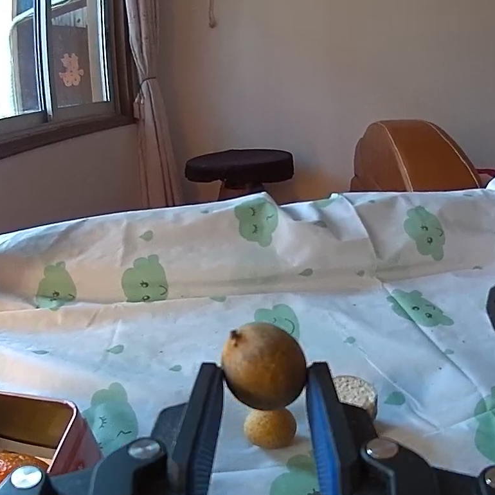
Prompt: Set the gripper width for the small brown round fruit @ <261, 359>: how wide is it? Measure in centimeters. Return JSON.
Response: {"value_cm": 2.5}

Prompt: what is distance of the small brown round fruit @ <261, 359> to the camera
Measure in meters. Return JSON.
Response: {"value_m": 0.110}

